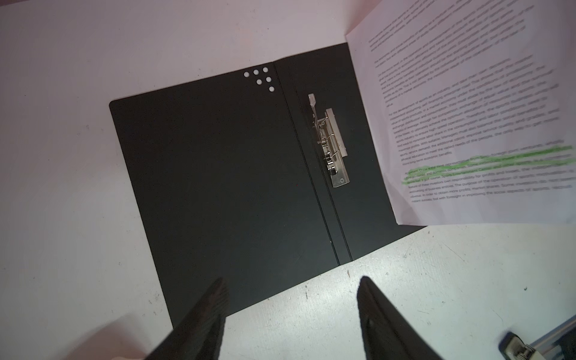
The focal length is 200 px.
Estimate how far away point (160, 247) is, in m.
0.268
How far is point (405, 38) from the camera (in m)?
0.275
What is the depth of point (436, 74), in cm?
25.3
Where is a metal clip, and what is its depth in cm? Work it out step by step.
Location: (331, 141)
Edge pixels: (317, 142), (340, 134)
Size in pixels = √((340 - 317)² + (142 - 134)²) = 24 px
Real size ≈ 4.0 cm
Distance from the camera = focal length × real size / size in pixels = 200 × 4.0 / 24 = 33.3 cm
